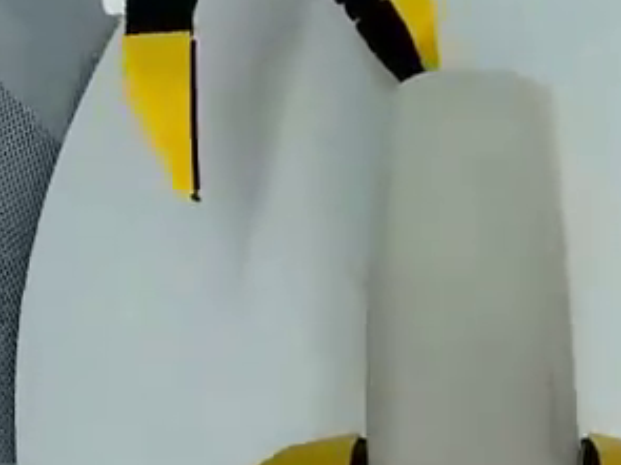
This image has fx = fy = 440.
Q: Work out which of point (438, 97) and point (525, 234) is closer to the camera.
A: point (525, 234)
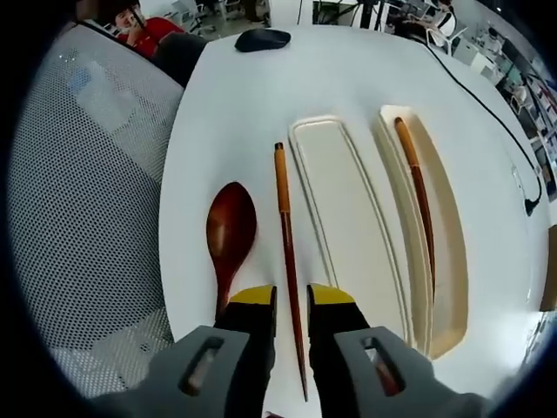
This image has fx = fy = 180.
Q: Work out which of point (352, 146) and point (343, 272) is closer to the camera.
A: point (343, 272)
